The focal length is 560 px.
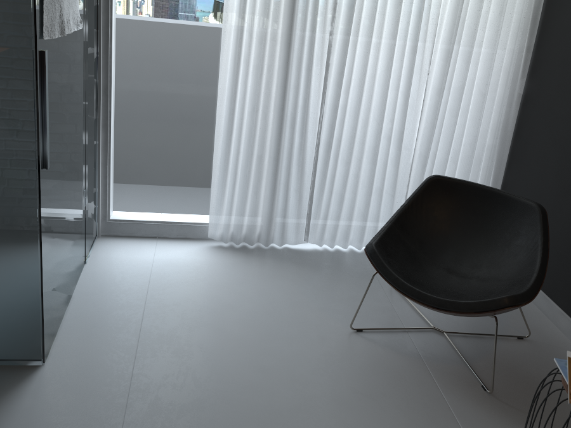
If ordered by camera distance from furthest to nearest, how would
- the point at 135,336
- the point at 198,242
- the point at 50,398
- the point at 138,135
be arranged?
the point at 198,242
the point at 138,135
the point at 135,336
the point at 50,398

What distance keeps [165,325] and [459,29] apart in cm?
228

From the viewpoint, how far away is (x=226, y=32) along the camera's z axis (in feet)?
9.80

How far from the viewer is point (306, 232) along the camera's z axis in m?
3.55

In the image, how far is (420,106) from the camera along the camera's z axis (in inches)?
131

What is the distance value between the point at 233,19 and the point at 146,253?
4.70 ft

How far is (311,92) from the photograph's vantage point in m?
3.22

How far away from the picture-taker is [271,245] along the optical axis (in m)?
3.58

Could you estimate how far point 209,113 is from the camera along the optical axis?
3290mm

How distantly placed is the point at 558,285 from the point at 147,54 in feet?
8.48

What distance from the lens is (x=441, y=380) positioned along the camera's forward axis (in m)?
2.54

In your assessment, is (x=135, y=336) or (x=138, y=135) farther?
(x=138, y=135)

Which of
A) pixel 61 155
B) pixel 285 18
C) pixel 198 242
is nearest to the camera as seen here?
pixel 61 155

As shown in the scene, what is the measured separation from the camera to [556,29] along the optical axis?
3.05 meters

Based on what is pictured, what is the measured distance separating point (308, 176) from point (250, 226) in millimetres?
474

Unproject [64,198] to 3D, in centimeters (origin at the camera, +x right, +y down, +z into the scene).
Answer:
(-98, -7, 247)

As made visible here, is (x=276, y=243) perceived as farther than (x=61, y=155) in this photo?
Yes

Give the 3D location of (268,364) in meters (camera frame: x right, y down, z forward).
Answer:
(-0.07, 0.65, 2.52)

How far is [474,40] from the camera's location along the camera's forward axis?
315 centimetres

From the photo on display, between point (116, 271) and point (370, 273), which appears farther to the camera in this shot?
point (370, 273)

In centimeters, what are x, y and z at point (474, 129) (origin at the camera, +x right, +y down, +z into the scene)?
(116, -52, 341)

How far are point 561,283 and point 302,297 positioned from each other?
54.0 inches

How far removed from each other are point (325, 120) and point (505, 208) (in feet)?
3.67
